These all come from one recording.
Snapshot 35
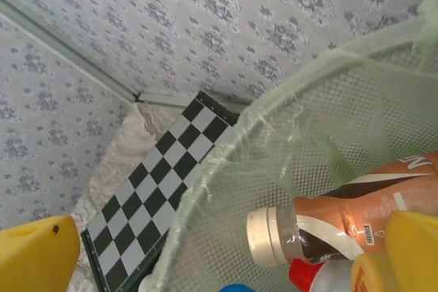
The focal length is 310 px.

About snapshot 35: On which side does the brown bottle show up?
right
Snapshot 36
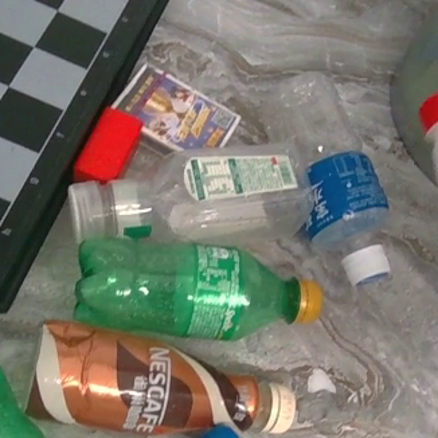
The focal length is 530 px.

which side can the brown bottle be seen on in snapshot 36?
left
